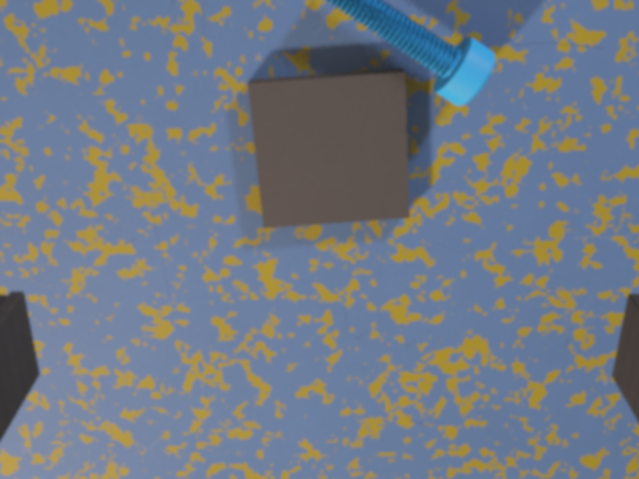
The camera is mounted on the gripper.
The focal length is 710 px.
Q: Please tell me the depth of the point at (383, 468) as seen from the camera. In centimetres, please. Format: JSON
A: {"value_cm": 34.0}
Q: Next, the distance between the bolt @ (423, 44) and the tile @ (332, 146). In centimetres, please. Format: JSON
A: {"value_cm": 5.1}
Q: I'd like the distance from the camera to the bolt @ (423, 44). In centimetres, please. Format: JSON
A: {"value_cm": 24.2}
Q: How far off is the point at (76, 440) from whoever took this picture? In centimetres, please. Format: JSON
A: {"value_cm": 33.1}
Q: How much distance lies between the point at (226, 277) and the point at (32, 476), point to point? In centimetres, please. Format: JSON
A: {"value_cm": 14.1}
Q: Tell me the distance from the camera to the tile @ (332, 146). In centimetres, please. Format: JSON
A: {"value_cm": 26.6}
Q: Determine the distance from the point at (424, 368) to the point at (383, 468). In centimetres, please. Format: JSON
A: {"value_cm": 5.7}
